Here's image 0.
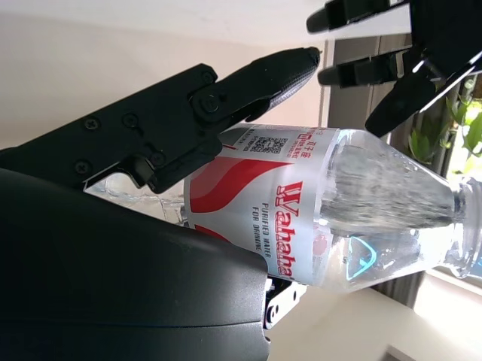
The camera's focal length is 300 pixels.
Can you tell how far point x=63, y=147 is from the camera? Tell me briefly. I'd estimate 68 mm.
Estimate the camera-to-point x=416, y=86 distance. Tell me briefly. Around 188 mm.
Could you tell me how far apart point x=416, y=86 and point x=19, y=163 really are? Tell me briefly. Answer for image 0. My estimate is 209 mm.
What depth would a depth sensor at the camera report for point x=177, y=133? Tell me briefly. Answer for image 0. 81 mm or so.
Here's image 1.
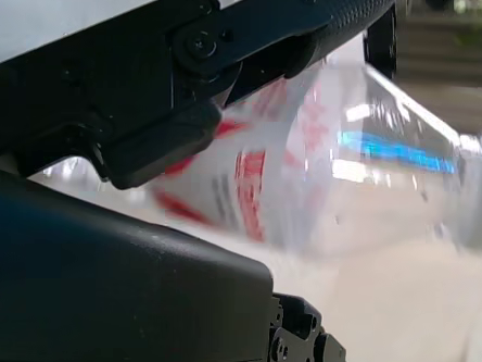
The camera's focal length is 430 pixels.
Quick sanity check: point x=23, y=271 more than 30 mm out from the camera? Yep.
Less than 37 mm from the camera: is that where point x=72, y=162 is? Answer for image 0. Nope.
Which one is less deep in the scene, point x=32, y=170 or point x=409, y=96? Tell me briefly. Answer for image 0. Point x=32, y=170, it seems.
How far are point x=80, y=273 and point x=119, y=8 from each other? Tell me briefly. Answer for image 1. Close to 174 mm.
